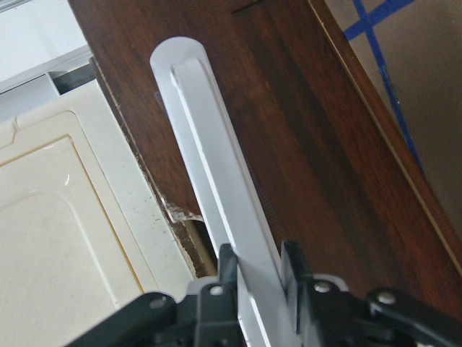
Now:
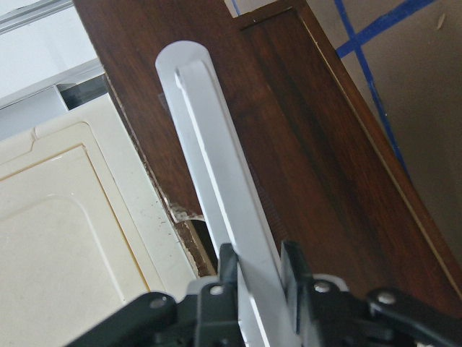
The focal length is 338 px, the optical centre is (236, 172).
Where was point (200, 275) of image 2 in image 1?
[198, 276]
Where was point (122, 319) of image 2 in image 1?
on the gripper
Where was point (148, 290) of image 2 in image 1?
[142, 292]
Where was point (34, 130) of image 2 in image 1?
[15, 120]
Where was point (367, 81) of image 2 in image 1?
[377, 65]
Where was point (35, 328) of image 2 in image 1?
[22, 334]
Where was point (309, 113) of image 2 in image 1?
[314, 101]
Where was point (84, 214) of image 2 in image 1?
[71, 211]
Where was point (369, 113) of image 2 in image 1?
[379, 100]
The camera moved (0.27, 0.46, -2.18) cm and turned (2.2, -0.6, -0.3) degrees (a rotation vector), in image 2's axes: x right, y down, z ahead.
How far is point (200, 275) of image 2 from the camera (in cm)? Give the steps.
Match in image 1: (198, 276)
Lens distortion: small
Without the rotation = (198, 276) rotated by (-2.2, 0.6, 0.3) degrees = (201, 290)
Shift in y = 290 - 275 = 15 px
Pixels from centre = 290 - 172 = 118 px
Depth = (focal length * move down - pixels from centre * move ahead) / shift = (338 * 0.46 - 118 * (-2.18)) / 15 = (155.48 - (-257.24)) / 15 = 412.72 / 15 = 27.5 cm
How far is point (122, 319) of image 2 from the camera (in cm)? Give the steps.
Match in image 1: it moves with the camera, so can't triangulate
Depth ~ 9.5 cm
